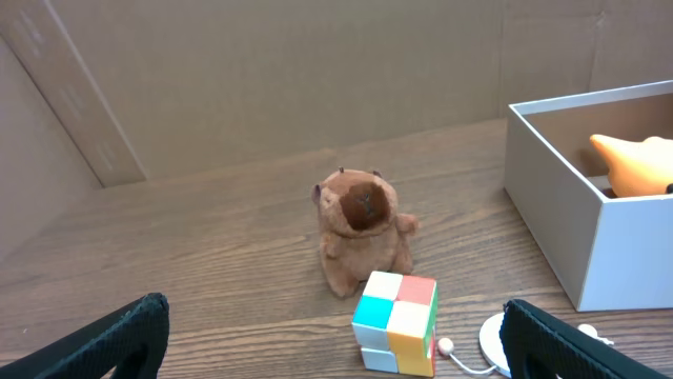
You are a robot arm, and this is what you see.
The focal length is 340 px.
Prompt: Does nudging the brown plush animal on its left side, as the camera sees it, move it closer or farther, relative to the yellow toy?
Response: closer

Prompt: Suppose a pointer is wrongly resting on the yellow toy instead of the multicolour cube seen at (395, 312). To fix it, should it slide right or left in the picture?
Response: left

